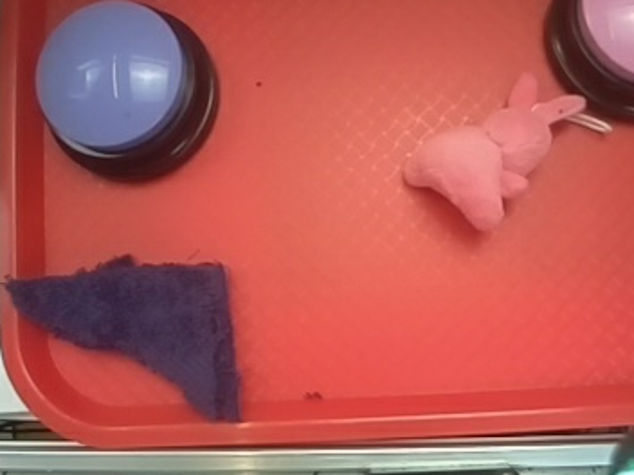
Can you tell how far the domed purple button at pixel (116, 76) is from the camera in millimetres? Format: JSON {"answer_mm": 282}
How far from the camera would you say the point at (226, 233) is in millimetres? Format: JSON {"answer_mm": 301}
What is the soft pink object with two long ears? It is a small plush toy that resembles a bunny.
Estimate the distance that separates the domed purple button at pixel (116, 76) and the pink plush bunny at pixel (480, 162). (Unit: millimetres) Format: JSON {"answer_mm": 166}
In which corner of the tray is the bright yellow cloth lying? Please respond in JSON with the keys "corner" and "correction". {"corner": "lower left", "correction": "The cloth is dark navy or purple, not bright yellow."}
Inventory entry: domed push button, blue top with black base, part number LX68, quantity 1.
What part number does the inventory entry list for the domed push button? Part number LX68.
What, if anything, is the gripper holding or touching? The gripper does not appear to be holding or touching any object in the photo.
